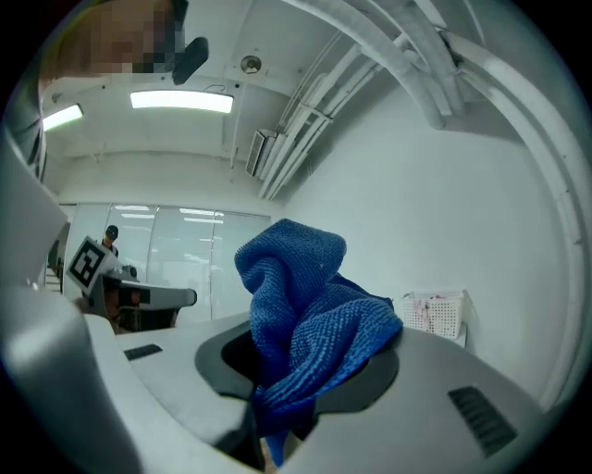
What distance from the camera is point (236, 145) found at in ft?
7.122

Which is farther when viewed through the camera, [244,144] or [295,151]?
[244,144]

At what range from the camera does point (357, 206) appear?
1.254m

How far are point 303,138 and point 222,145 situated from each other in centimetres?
165.8

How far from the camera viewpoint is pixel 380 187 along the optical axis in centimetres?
103.1

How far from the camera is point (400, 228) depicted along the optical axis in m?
0.879

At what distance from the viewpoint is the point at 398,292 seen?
0.852 m

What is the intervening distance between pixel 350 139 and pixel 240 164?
7.511 ft

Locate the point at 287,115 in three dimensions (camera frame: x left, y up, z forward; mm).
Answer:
(135, 1580, 1485)

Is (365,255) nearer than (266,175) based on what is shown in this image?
Yes

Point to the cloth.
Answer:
(305, 325)

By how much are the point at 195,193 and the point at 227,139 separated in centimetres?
114.1

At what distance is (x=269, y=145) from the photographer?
5.672ft

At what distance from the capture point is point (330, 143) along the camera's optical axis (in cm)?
161.6

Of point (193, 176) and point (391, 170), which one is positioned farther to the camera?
point (193, 176)

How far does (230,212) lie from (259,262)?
268.9 cm

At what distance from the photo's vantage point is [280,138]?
62.19 inches

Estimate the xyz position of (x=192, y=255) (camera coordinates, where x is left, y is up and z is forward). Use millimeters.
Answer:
(1748, -313, 2005)
